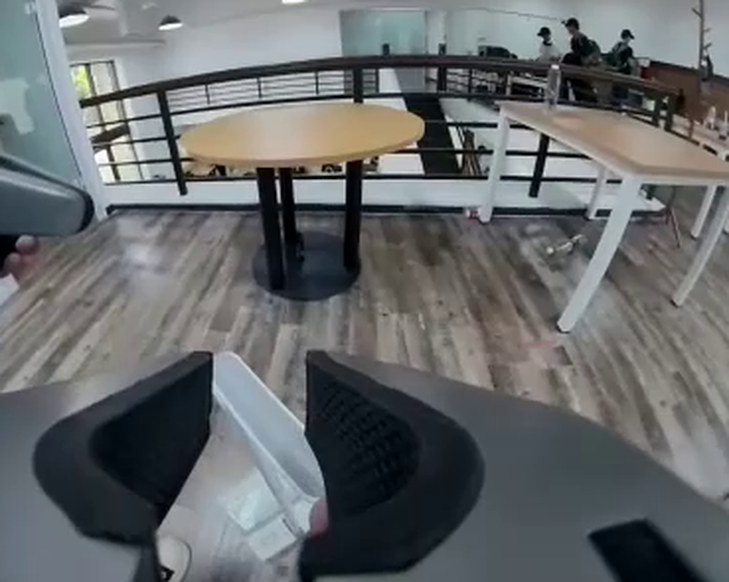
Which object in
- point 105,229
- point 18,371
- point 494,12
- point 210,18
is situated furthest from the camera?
point 494,12

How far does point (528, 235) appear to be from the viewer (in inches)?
74.59

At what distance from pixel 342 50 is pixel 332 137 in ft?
21.876

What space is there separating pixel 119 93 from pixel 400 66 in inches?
75.53

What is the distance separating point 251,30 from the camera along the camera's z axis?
4.509 meters

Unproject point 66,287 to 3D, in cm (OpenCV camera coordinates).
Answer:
(-164.1, 9.5, 117.4)

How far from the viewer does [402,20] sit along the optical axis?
17.707 ft

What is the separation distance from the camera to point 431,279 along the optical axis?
5.119 ft

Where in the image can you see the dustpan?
(247, 492)

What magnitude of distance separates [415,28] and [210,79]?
6820 mm

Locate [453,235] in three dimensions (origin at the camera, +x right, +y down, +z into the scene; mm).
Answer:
(539, -311, 1847)

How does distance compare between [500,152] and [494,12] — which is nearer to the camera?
[500,152]

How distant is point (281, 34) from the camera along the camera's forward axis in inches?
186.35

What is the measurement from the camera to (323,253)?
63.58 inches

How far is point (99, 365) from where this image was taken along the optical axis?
36.95 inches

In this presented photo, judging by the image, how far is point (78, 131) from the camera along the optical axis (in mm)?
1244

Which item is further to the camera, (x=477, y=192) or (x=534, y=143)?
(x=534, y=143)

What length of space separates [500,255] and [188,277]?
1.711 metres
